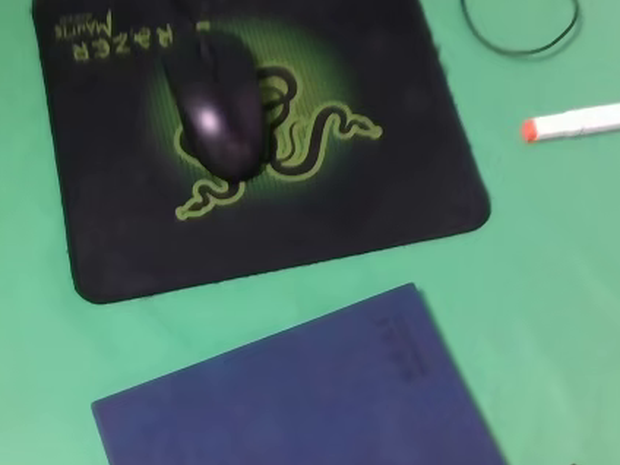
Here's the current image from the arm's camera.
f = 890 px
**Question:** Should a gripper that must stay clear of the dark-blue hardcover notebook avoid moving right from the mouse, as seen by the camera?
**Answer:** Yes.

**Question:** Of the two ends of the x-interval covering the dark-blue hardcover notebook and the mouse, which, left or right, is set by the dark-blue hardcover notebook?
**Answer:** Right.

